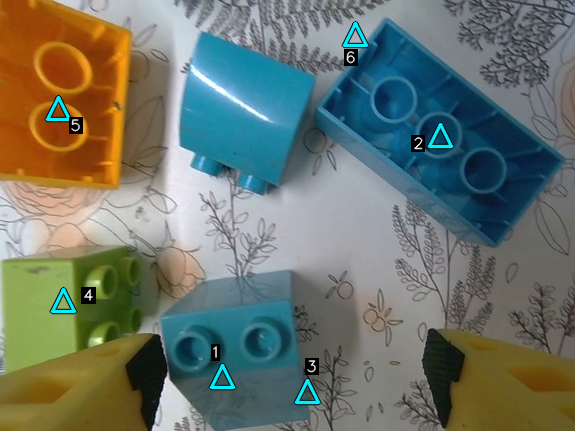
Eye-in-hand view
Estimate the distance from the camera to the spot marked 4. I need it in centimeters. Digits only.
9.0
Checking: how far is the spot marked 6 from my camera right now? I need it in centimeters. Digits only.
11.8
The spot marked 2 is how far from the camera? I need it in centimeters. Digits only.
10.1
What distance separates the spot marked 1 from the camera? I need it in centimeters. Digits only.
8.3
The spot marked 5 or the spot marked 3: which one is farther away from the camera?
spot marked 3
